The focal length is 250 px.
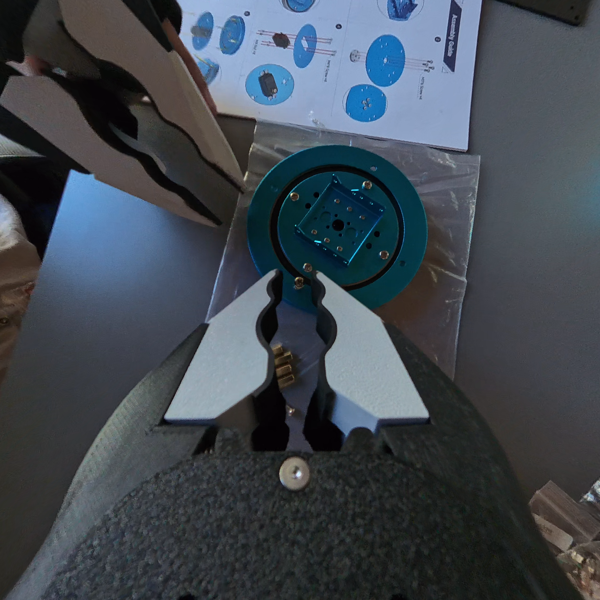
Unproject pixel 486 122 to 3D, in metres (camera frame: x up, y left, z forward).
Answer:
(0.143, -0.150, 0.203)

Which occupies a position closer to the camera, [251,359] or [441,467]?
[441,467]

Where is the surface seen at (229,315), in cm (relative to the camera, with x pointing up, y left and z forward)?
(-0.6, 2.8, 9.9)

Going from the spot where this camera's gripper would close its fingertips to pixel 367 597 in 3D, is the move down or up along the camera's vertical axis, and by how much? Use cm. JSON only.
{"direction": "down", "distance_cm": 5.8}

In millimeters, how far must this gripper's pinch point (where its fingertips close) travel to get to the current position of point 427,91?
196

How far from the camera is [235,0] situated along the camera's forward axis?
22.0 centimetres

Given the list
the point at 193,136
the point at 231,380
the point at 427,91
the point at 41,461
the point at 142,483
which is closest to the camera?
the point at 142,483

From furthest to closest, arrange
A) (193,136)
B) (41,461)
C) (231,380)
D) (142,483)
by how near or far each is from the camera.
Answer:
(41,461), (193,136), (231,380), (142,483)

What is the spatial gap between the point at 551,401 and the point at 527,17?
0.318 metres

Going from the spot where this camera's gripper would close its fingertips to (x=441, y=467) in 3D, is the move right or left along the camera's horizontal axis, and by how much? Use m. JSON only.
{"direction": "right", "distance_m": 0.031}

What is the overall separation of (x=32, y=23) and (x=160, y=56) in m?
0.056

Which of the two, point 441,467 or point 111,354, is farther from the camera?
point 111,354

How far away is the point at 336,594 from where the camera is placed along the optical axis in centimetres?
3.7

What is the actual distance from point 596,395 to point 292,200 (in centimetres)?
24.3

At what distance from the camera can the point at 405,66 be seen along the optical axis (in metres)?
0.211

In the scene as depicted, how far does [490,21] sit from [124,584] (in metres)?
0.386

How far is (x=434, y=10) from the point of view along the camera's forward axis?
8.54 inches

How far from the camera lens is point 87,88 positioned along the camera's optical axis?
0.131 m

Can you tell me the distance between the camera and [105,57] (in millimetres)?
109

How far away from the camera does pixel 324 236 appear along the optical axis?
6.57 inches

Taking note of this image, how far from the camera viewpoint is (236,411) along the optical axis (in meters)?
0.065

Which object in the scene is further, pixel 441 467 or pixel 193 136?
pixel 193 136

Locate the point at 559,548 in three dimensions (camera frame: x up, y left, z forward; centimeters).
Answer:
(-14.9, -15.5, 15.0)

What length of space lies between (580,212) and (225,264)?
0.886 ft

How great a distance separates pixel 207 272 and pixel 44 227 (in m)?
0.332

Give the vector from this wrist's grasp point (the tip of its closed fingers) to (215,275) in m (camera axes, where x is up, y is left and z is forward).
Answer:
(0.003, 0.061, 0.031)

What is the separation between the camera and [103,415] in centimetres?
16.8
